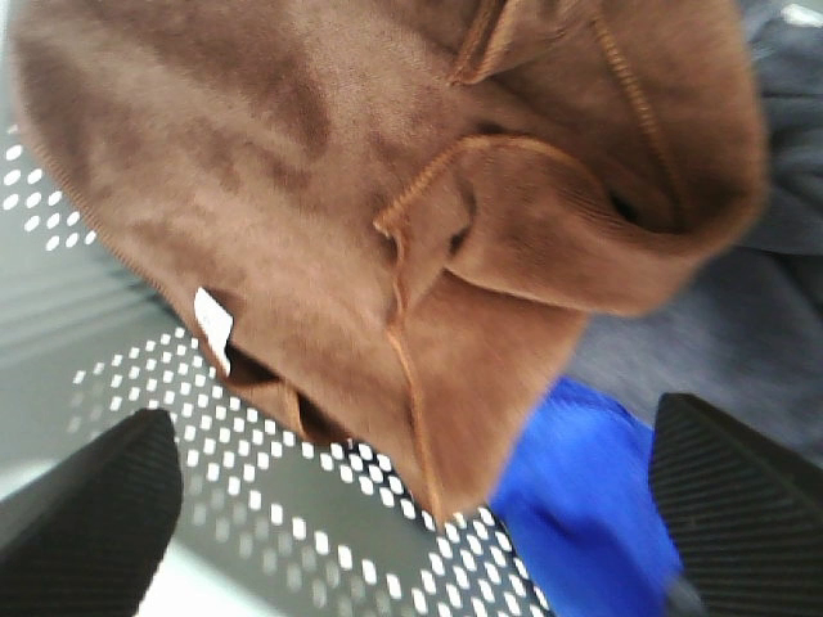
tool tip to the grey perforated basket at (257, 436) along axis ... 13.2cm
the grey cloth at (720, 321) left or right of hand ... right
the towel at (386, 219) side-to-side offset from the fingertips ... 0.6cm left
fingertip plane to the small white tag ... 17.2cm
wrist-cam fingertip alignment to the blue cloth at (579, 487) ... 6.9cm right, 9.4cm down
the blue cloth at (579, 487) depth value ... 25.2cm
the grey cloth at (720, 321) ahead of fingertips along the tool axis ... 10.0cm
